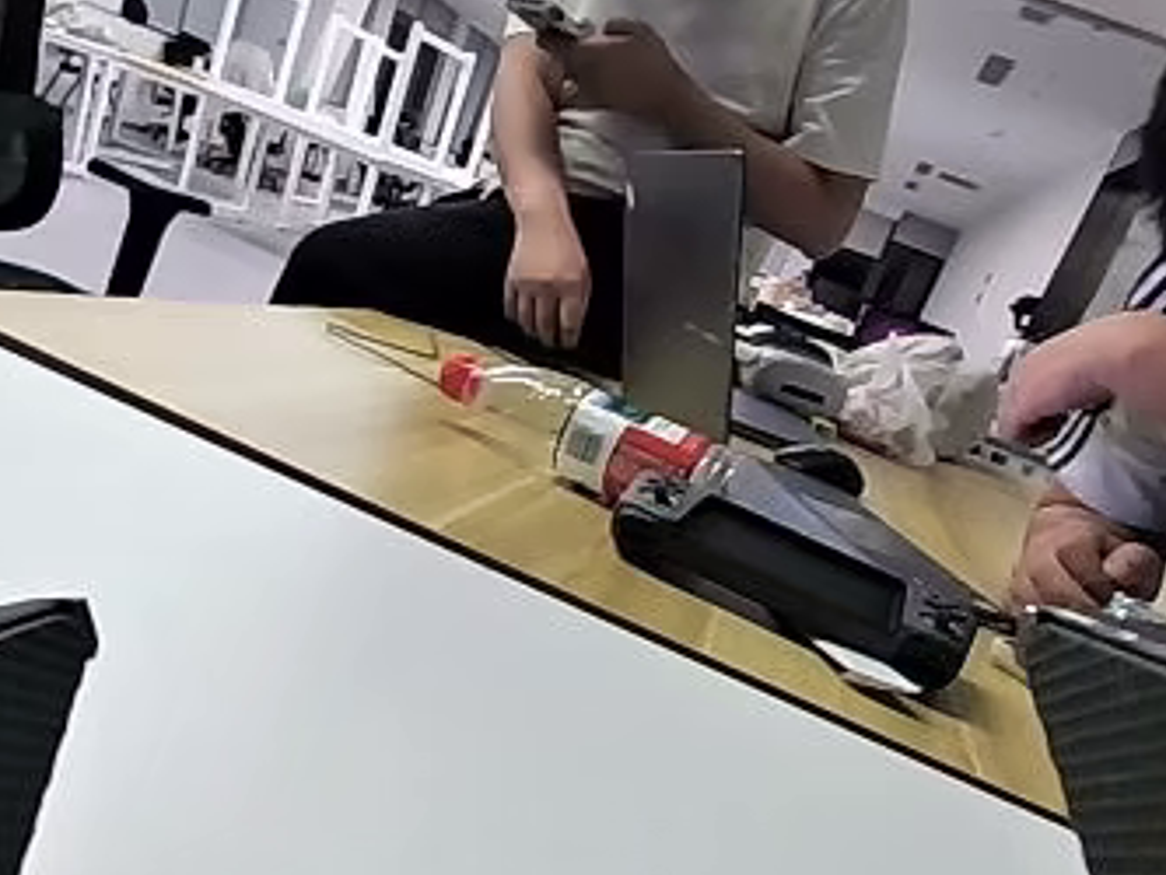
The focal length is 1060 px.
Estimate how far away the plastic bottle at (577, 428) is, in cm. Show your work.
Physical size ~ 6.0 cm
Opposite edges: (557, 473), (595, 390)
Size in the image = sqrt((595 - 557)**2 + (473 - 390)**2) = 91 px
Distance from the camera = focal length * physical size / size in the image = 1060 * 6.0 / 91 = 69.9 cm
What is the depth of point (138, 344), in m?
0.62
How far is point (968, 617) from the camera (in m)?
0.58
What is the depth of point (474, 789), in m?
0.32
